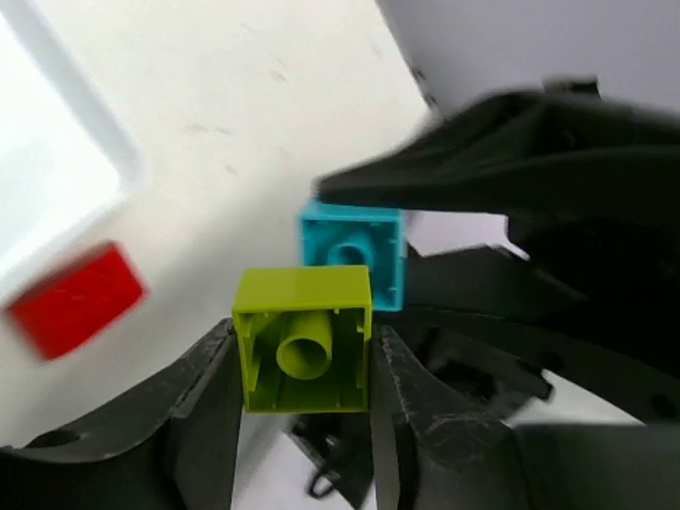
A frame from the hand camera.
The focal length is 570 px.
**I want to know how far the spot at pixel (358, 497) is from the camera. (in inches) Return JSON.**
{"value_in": 18.4}

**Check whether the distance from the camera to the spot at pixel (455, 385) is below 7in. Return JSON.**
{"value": false}

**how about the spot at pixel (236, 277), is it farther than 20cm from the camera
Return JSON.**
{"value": true}

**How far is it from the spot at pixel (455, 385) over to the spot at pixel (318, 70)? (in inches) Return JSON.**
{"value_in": 10.2}

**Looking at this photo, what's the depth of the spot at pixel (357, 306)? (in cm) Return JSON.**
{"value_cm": 12.8}

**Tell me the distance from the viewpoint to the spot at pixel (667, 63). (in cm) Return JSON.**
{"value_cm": 49.5}

